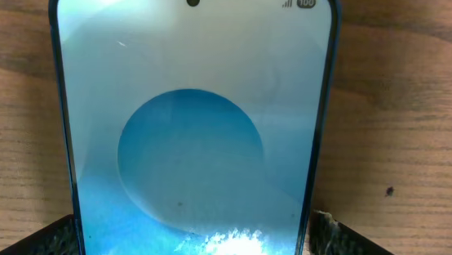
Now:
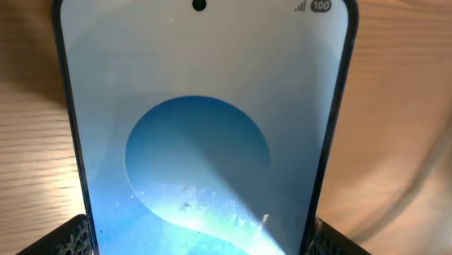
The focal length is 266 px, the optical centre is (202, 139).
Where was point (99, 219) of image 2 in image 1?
moved
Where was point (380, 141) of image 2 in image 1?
out of view
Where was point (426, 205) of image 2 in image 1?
out of view
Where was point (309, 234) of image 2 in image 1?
on the gripper
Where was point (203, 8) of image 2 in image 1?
moved
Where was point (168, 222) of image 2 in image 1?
moved
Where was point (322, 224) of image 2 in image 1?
on the gripper
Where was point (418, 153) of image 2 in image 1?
out of view
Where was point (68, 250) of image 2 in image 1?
on the gripper
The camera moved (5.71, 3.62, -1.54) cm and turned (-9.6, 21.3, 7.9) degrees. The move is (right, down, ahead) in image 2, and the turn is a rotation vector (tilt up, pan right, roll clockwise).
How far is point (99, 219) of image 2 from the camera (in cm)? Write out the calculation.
In image 1: it moved, so can't triangulate
Depth by eye: about 8.8 cm
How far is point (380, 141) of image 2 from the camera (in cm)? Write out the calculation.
In image 1: out of view, so can't triangulate
Depth by eye: about 22.9 cm
